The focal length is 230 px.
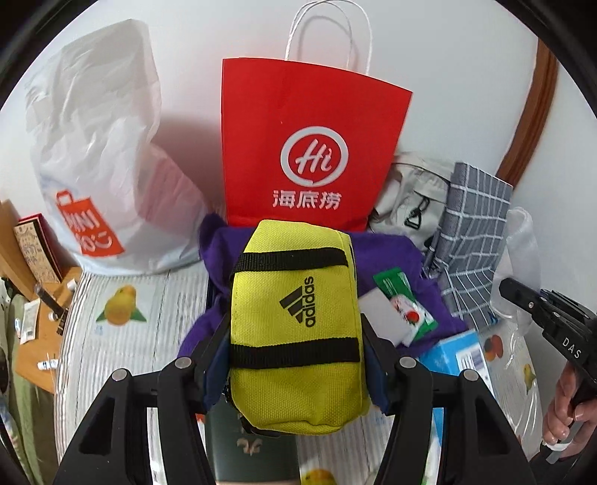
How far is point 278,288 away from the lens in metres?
0.105

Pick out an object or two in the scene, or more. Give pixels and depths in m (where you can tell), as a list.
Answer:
- red paper bag [310, 123]: 0.226 m
- yellow pouch [295, 328]: 0.096 m
- white plastic bag [97, 157]

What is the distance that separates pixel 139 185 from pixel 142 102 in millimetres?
81

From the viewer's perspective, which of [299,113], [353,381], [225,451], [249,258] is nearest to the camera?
[353,381]

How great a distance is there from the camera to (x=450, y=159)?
0.410 m

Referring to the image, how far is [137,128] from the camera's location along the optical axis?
14.1cm

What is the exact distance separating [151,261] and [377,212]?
14.13 inches

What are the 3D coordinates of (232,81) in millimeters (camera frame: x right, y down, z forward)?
(-64, -183, 177)

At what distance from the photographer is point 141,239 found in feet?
0.712

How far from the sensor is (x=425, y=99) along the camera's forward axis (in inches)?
11.97

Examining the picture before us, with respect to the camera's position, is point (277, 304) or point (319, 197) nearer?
point (277, 304)

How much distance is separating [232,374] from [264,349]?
18mm

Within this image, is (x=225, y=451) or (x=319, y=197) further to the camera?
(x=319, y=197)

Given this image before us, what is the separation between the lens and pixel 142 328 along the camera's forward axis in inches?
9.53

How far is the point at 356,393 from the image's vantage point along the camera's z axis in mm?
83

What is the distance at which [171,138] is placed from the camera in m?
0.304

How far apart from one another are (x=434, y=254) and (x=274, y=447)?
15.05 inches

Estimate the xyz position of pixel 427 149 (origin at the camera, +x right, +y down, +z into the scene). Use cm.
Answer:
(28.2, -23.6, 38.9)
